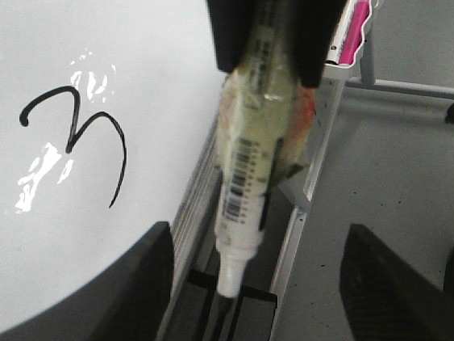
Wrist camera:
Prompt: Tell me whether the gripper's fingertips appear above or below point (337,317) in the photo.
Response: above

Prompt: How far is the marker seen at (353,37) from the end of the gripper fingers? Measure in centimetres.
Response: 39.7 centimeters

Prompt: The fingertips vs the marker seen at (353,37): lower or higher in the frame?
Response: lower

